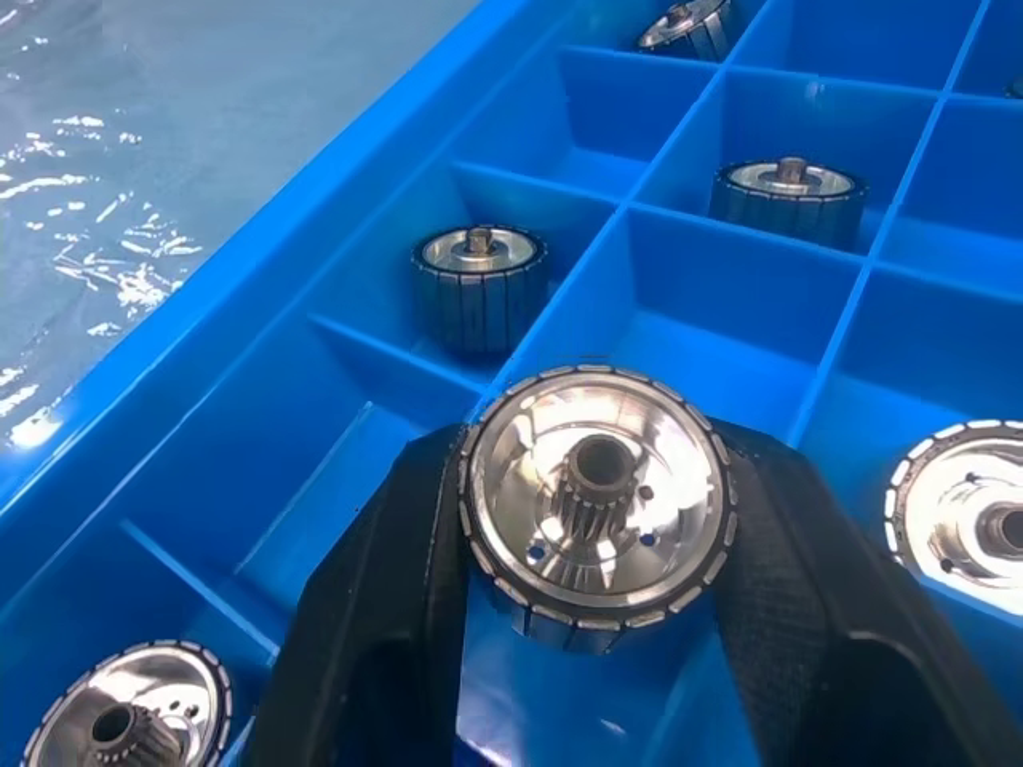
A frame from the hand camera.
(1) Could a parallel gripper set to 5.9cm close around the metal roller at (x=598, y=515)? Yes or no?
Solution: Yes
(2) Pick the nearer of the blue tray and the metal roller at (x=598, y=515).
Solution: The metal roller
